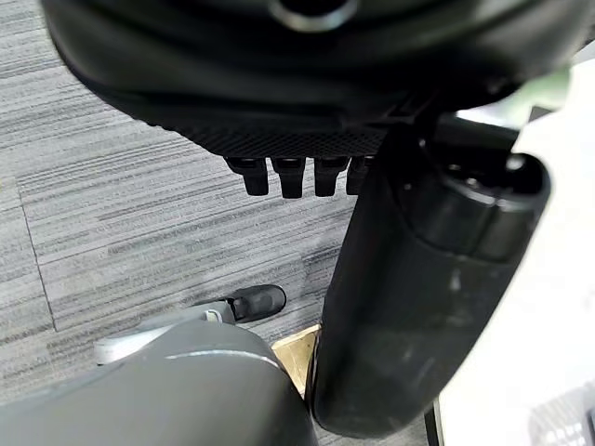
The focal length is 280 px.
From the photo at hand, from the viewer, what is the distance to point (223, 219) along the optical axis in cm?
60.3

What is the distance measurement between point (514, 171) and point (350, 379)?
53 millimetres

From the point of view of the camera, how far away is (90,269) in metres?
0.55

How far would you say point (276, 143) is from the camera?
75 millimetres

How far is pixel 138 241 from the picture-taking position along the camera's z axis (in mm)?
569

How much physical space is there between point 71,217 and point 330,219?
0.53m

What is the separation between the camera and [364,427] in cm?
7.5

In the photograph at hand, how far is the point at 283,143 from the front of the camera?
0.249ft

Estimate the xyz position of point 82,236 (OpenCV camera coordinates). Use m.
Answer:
(-0.462, 0.004, 0.555)

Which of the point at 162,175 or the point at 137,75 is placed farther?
the point at 162,175

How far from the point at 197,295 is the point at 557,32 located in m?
0.61

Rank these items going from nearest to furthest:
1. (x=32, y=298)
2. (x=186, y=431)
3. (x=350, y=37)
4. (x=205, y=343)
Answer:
(x=350, y=37)
(x=186, y=431)
(x=205, y=343)
(x=32, y=298)

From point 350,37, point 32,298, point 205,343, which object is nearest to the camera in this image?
point 350,37

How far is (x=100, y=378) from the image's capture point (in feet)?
0.22

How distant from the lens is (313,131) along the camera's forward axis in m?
0.06

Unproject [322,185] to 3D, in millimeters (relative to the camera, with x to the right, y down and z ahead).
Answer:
(4, -26, 150)

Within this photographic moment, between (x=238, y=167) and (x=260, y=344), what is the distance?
0.07m

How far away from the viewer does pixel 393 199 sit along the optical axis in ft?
0.15

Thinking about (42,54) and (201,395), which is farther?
(42,54)

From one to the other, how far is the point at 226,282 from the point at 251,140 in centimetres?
54.9

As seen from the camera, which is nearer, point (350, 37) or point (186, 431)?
point (350, 37)

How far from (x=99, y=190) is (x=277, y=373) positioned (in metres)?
0.66

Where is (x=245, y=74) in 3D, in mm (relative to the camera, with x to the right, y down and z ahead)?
(-11, -26, 45)
